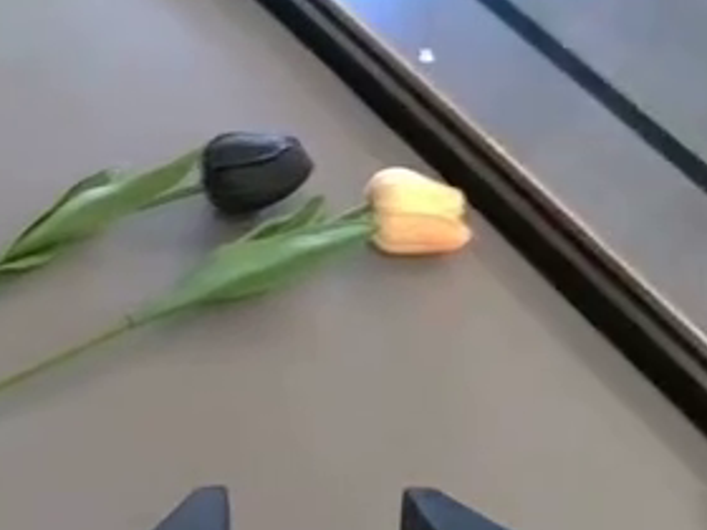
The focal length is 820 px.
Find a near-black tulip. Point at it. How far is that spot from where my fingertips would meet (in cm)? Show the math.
Where the fingertips would meet: at (334, 523), depth ≈ 10.9 cm
Near-black tulip: at (253, 162), depth ≈ 34.1 cm
Ahead = object depth − fingertip depth = 34.1 − 10.9 = 23.2 cm
Right of the fingertips ≈ -1.1 cm
Down from the fingertips ≈ -11.0 cm
Straight-line distance = √(ahead² + right² + down²) = √(23.2² + (-1.1)² + (-11.0)²) = 25.7 cm
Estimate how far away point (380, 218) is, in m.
0.348
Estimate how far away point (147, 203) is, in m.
0.344
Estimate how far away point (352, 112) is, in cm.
40.8
